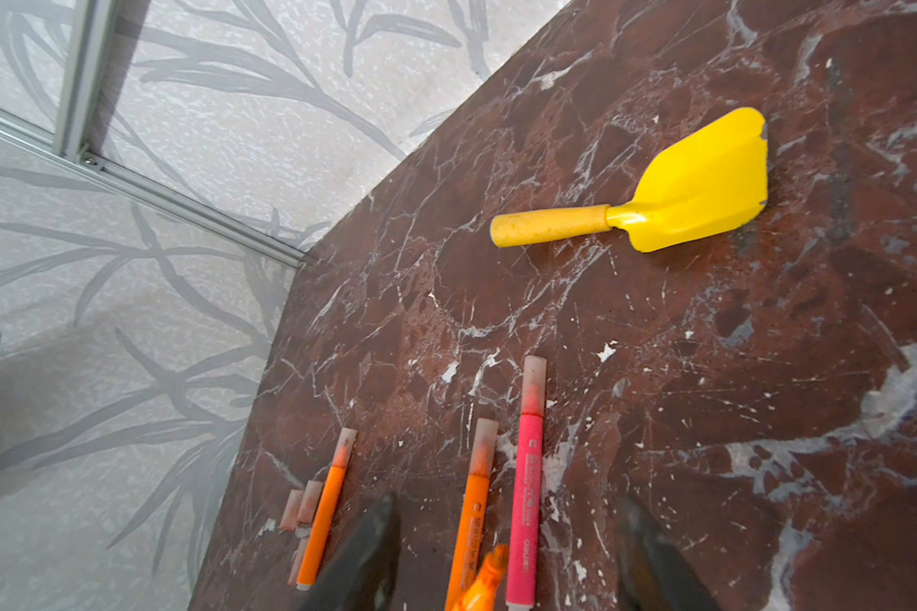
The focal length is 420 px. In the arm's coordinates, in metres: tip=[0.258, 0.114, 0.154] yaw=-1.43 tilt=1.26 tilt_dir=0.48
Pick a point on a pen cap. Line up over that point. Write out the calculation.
Pen cap: pixel (535, 365)
Where the gripper would land: (747, 555)
Error right in the picture ≈ -0.096 m
Error up in the picture ≈ 0.109 m
Picture right, in the arm's axes = (cos(yaw), sin(yaw)) = (cos(-1.43), sin(-1.43)) = (0.140, -0.990)
Picture up, in the arm's axes = (-sin(yaw), cos(yaw)) = (0.990, 0.140)
Move = error right × picture right + error up × picture up = -0.096 × (0.140, -0.990) + 0.109 × (0.990, 0.140) = (0.094, 0.110) m
Target = tip + move = (0.258, 0.114) + (0.094, 0.110) = (0.352, 0.224) m
Distance to move = √(0.094² + 0.110²) = 0.145 m
Lined up before moving (within 0.02 m)? 0.145 ≥ 0.02, so no
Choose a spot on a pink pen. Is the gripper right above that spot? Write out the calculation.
Pink pen: pixel (526, 497)
Where the gripper would land: (747, 555)
Error right in the picture ≈ -0.109 m
Error up in the picture ≈ 0.035 m
Picture right, in the arm's axes = (cos(yaw), sin(yaw)) = (cos(-1.43), sin(-1.43)) = (0.140, -0.990)
Picture up, in the arm's axes = (-sin(yaw), cos(yaw)) = (0.990, 0.140)
Move = error right × picture right + error up × picture up = -0.109 × (0.140, -0.990) + 0.035 × (0.990, 0.140) = (0.019, 0.113) m
Target = tip + move = (0.258, 0.114) + (0.019, 0.113) = (0.277, 0.227) m
Distance to move = √(0.019² + 0.113²) = 0.115 m
Lined up (within 0.02 m)? 0.115 ≥ 0.02, so no
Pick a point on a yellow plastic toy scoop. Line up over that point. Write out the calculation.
Yellow plastic toy scoop: pixel (702, 190)
Where the gripper would land: (747, 555)
Error right in the picture ≈ 0.038 m, ignoring height (the point only appears left of the landing spot because of the viewpoint)
Error up in the picture ≈ 0.166 m
Picture right, in the arm's axes = (cos(yaw), sin(yaw)) = (cos(-1.43), sin(-1.43)) = (0.140, -0.990)
Picture up, in the arm's axes = (-sin(yaw), cos(yaw)) = (0.990, 0.140)
Move = error right × picture right + error up × picture up = 0.038 × (0.140, -0.990) + 0.166 × (0.990, 0.140) = (0.170, -0.014) m
Target = tip + move = (0.258, 0.114) + (0.170, -0.014) = (0.428, 0.100) m
Distance to move = √(0.170² + (-0.014)²) = 0.171 m
Lined up before moving (within 0.02 m)? 0.171 ≥ 0.02, so no
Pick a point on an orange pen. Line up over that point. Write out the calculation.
Orange pen: pixel (464, 566)
Where the gripper would land: (747, 555)
Error right in the picture ≈ -0.165 m
Error up in the picture ≈ 0.005 m, ignoring height (the point only appears below the landing spot because of the viewpoint)
Picture right, in the arm's axes = (cos(yaw), sin(yaw)) = (cos(-1.43), sin(-1.43)) = (0.140, -0.990)
Picture up, in the arm's axes = (-sin(yaw), cos(yaw)) = (0.990, 0.140)
Move = error right × picture right + error up × picture up = -0.165 × (0.140, -0.990) + 0.005 × (0.990, 0.140) = (-0.018, 0.164) m
Target = tip + move = (0.258, 0.114) + (-0.018, 0.164) = (0.240, 0.278) m
Distance to move = √((-0.018)² + 0.164²) = 0.165 m
Lined up before moving (within 0.02 m)? 0.165 ≥ 0.02, so no
